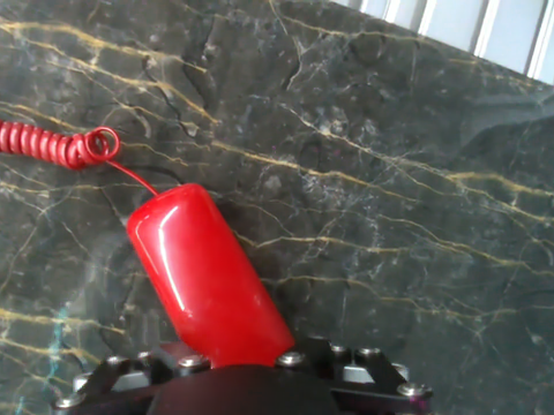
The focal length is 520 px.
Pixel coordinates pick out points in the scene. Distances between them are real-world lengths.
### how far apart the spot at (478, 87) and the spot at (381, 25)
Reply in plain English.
About 7.1 cm apart.

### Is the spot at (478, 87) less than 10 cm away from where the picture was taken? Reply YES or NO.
NO

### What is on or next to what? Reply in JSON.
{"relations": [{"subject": "glossy object", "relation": "on", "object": "veined surface"}, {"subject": "glossy object", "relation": "next to", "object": "gripper"}]}

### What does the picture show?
A black gripper is at a glossy red object with a coiled cord, on a dark marble-patterned surface with gold and white veins.

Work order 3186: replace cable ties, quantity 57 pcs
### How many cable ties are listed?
57 pcs

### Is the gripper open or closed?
The gripper looks open, with its jaws spread apart.

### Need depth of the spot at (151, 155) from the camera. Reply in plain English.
27.6 cm.

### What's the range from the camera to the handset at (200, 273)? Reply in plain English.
The camera is 25.0 cm from the handset at (200, 273).

